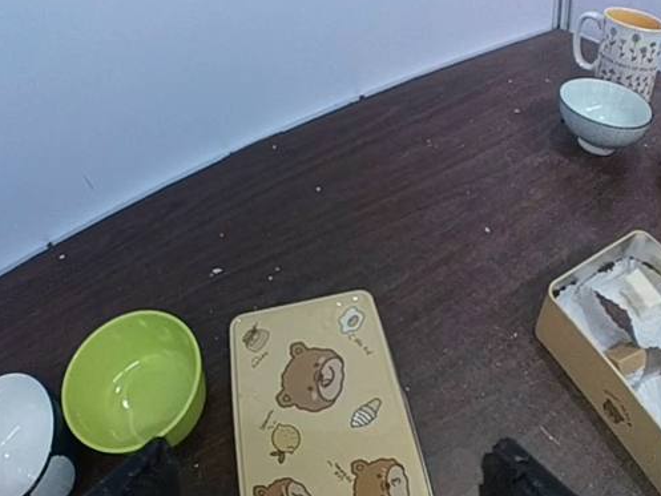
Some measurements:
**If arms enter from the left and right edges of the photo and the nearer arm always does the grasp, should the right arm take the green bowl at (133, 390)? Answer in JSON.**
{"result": "no"}

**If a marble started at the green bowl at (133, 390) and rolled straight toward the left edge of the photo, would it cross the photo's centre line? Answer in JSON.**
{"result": "no"}

